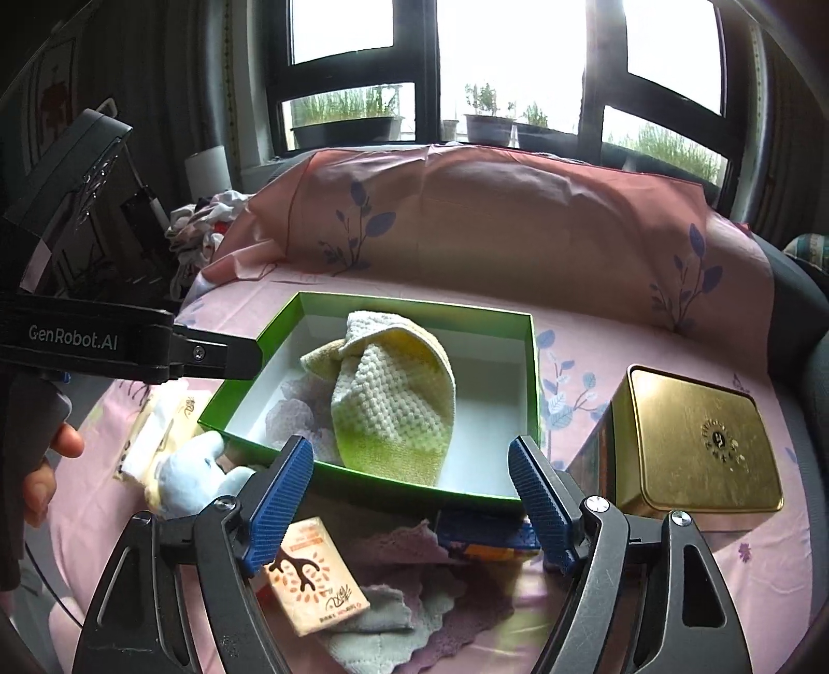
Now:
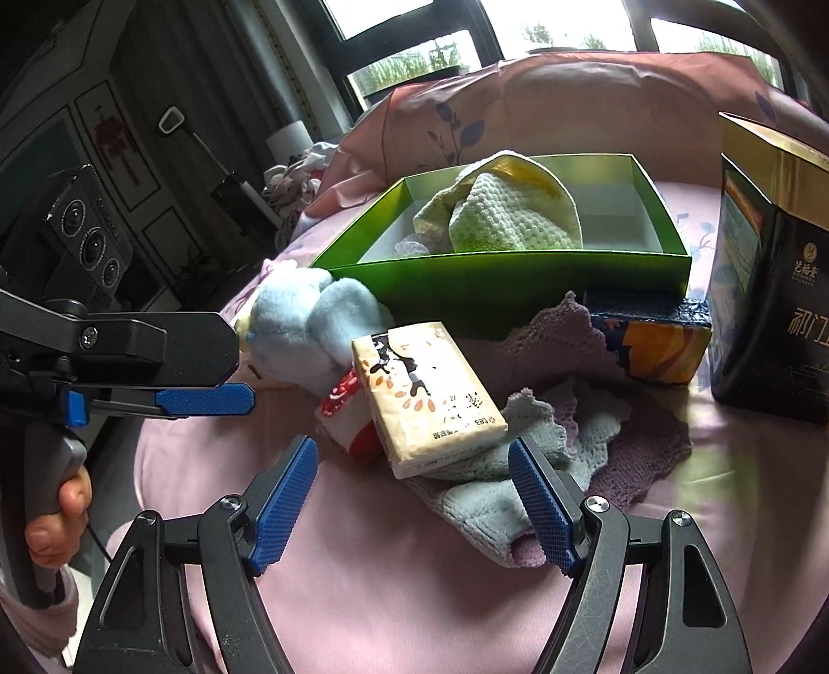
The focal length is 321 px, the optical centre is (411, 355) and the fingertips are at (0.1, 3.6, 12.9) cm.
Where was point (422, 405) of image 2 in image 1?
[310, 598]
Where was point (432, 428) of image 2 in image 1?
[318, 614]
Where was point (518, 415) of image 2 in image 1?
[377, 597]
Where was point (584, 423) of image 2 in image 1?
[427, 599]
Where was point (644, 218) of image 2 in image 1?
[524, 382]
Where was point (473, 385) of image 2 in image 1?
[345, 579]
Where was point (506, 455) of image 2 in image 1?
[370, 622]
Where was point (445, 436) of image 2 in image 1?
[327, 620]
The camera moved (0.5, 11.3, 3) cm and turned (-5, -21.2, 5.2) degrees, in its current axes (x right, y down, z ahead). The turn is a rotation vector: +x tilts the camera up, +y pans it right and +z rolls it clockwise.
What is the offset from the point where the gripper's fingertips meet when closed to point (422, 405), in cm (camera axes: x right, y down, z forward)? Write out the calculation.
In image 1: (310, 598)
Lens distortion: too large to triangulate
Depth by eye: about 13.5 cm
Right of the camera = (x - centre x) * depth / focal length = (422 - 411) * 13.5 / 321 = 0.5 cm
Down from the camera = (y - centre y) * depth / focal length = (405 - 355) * 13.5 / 321 = 2.1 cm
Offset = (right, down, depth) - fingertips = (0.5, 2.1, 13.5) - (0.1, 3.6, 12.9) = (0.4, -1.5, 0.6) cm
Is that point where the fingertips would close? maybe
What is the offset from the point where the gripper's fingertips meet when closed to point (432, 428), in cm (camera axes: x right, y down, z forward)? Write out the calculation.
In image 1: (318, 614)
Lens distortion: too large to triangulate
Depth by eye: about 12.7 cm
Right of the camera = (x - centre x) * depth / focal length = (432 - 411) * 12.7 / 321 = 0.8 cm
Down from the camera = (y - centre y) * depth / focal length = (428 - 355) * 12.7 / 321 = 2.9 cm
Offset = (right, down, depth) - fingertips = (0.8, 2.9, 12.7) - (0.1, 3.6, 12.9) = (0.7, -0.7, -0.2) cm
Is that point where the fingertips would close? yes
